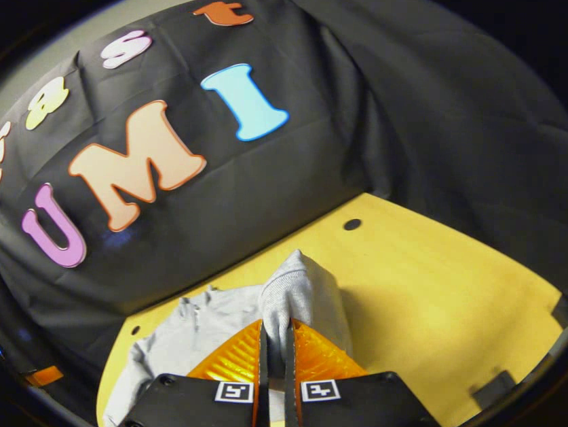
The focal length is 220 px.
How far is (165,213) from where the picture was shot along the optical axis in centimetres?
59.1

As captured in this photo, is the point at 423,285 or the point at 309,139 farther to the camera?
the point at 309,139

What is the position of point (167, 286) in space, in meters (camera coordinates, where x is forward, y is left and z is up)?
(0.631, 0.402, -0.278)

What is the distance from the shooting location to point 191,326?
45.4 cm

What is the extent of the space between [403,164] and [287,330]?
33.72 inches

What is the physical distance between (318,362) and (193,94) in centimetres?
74.1

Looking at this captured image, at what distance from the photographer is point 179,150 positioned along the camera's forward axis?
0.564m

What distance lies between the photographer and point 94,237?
1.687 ft

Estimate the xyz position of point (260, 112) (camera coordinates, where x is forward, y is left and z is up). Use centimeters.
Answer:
(60.3, 7.0, 35.3)

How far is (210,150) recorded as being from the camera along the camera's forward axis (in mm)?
592

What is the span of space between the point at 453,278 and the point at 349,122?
2.043ft

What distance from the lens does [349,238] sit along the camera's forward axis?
54.7 cm

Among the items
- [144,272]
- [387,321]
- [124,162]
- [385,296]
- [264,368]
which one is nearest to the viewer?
[264,368]

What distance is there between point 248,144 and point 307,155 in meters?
0.186

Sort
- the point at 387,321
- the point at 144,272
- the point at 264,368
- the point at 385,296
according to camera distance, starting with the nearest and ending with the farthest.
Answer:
the point at 264,368 < the point at 387,321 < the point at 385,296 < the point at 144,272

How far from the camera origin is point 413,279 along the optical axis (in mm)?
342

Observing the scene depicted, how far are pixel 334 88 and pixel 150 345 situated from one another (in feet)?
3.550

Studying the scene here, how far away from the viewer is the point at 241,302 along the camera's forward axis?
0.481 metres

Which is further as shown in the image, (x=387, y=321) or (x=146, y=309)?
(x=146, y=309)

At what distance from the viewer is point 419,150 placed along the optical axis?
2.254ft

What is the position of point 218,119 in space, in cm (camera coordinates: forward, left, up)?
(57.8, 19.3, 32.4)

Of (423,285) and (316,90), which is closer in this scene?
(423,285)

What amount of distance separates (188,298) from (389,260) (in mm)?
589
